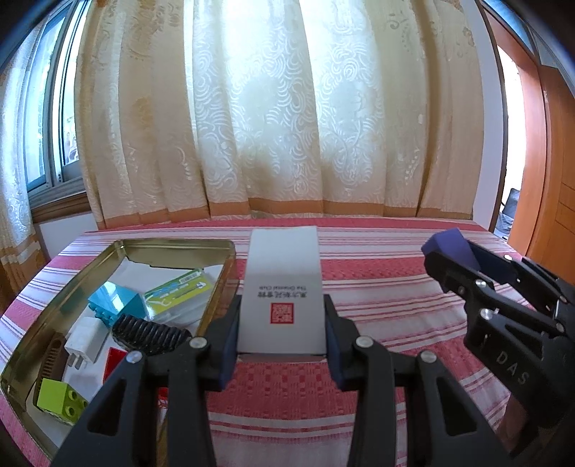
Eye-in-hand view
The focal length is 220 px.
How wide should I open the fingers to get around the white box? Don't use digits. Answer: Forty millimetres.
Compute the depth of the red-and-white striped cloth in camera coordinates. Don't use digits. Answer: Two hundred eighty-seven millimetres.
Pick the farther one: the white box or the teal brick. Answer: The teal brick.
Between the green-and-white card pack located at (179, 291) and the white box located at (283, 287), how far is it? Don't use digits. Answer: One hundred forty millimetres.
How far are the teal brick located at (115, 299) and the red-and-white striped cloth located at (377, 273) from each other? Don't use digits. Answer: Three hundred twenty-eight millimetres.
At what distance from the camera does the green-and-white card pack appear? Don't use digits. Answer: One hundred ninety-nine millimetres.
